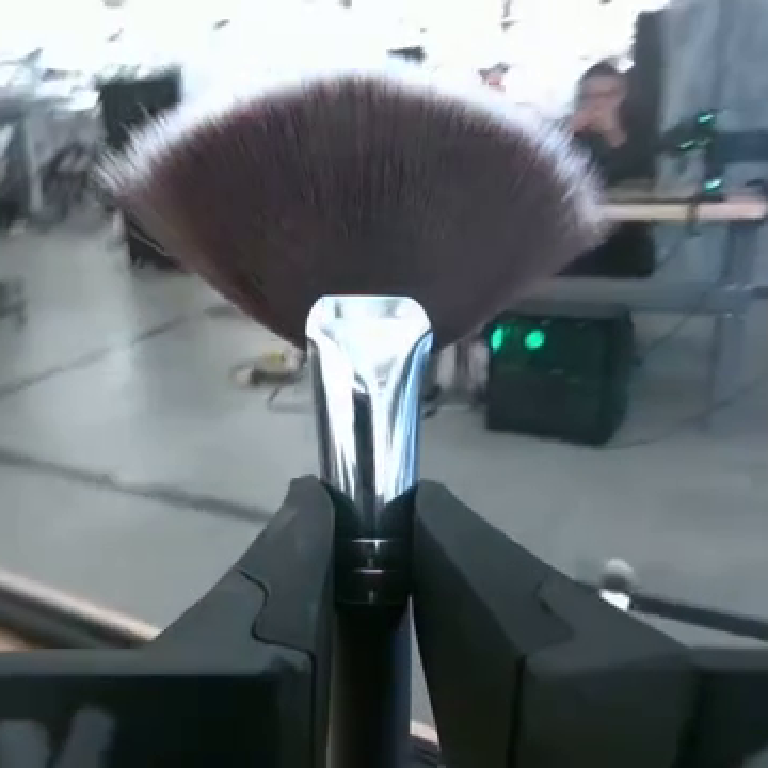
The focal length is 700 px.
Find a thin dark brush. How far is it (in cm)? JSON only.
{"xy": [359, 182], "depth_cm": 10.2}
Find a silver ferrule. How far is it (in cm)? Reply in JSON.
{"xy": [370, 333], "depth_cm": 10.1}
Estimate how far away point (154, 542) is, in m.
2.116
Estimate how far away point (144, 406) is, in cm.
320.8
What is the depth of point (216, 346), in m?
4.021
